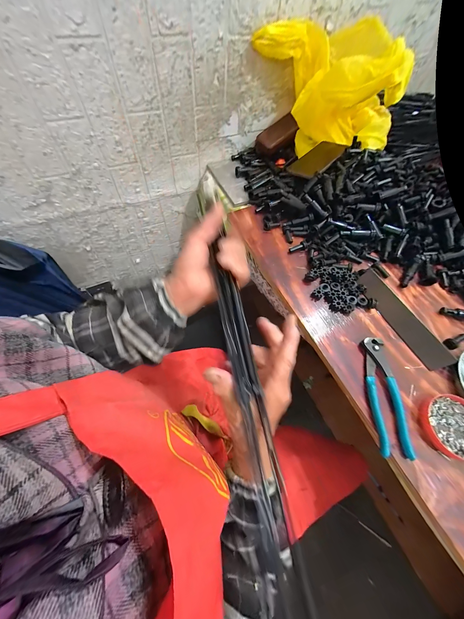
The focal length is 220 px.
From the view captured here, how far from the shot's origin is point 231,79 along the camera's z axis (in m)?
0.49

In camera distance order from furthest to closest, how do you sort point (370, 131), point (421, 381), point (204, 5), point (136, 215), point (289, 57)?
point (136, 215)
point (370, 131)
point (289, 57)
point (204, 5)
point (421, 381)

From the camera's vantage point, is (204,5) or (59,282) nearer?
(204,5)

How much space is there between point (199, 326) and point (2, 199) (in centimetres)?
55.0

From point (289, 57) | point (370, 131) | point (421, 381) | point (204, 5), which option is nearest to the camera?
point (421, 381)

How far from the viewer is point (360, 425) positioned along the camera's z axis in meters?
0.97

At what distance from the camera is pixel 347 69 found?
0.39 meters

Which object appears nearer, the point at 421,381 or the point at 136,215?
the point at 421,381

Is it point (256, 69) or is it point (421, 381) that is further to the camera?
point (256, 69)

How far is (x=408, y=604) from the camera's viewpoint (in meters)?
0.76

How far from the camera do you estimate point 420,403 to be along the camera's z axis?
1.056 feet

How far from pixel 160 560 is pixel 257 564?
0.12m

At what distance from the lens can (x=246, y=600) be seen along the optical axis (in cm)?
19.6

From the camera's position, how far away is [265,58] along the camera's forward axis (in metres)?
0.48

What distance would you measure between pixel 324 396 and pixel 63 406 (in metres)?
1.12

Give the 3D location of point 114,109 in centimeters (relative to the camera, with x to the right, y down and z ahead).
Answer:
(-24.9, -42.3, 45.8)

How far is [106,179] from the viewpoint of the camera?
0.56m

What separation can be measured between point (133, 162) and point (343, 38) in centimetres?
55.0

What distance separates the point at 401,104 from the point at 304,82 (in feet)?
1.13

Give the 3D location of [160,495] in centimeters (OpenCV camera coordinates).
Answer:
(-4.4, 11.5, 13.3)

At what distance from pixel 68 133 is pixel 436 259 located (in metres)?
0.82

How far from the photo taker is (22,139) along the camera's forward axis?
0.44 m

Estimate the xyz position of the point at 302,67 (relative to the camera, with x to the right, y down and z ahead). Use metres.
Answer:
(0.163, -0.560, 0.499)
